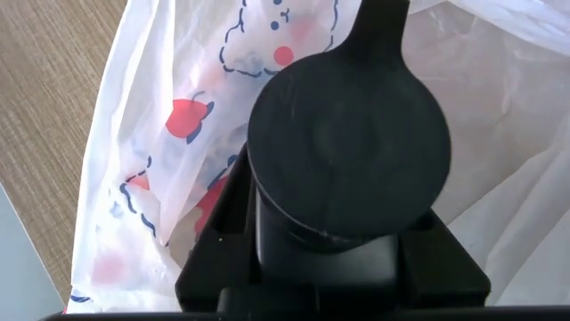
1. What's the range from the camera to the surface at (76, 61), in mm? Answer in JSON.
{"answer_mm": 195}
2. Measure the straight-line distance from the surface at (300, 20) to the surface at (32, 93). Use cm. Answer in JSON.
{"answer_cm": 18.3}
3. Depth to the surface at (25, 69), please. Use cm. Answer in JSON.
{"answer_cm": 19.3}
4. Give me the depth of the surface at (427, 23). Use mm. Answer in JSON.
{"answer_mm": 213}
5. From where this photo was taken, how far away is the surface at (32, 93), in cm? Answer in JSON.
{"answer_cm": 18.8}
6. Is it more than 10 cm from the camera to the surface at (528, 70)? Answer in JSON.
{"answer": true}
